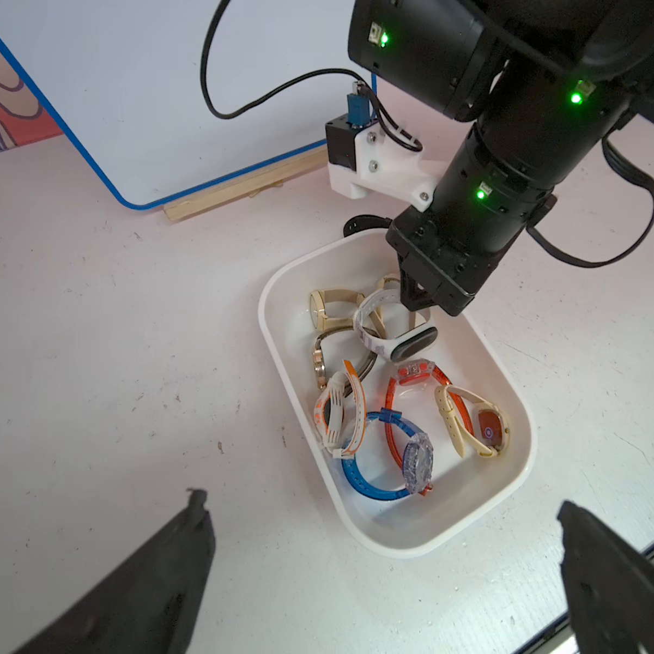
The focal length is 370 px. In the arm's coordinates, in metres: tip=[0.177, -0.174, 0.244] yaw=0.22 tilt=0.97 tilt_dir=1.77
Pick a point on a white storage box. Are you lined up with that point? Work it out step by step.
White storage box: at (402, 527)
Where the gripper would land if lowered straight down: (370, 533)
Offset right in the picture ≈ 0.027 m
Offset up in the picture ≈ 0.004 m
Picture right, in the arm's axes = (cos(yaw), sin(yaw)) = (cos(0.22), sin(0.22)) = (0.976, 0.218)
Picture up, in the arm's axes = (-sin(yaw), cos(yaw)) = (-0.218, 0.976)
Move = offset right · picture right + offset up · picture up = 0.027 · (0.976, 0.218) + 0.004 · (-0.218, 0.976) = (0.025, 0.010) m
Goal = tip + move = (0.177, -0.174) + (0.025, 0.010) = (0.202, -0.164) m
Distance to move = √(0.025² + 0.010²) = 0.027 m
Lined up (within 0.02 m)? 0.027 ≥ 0.02, so no
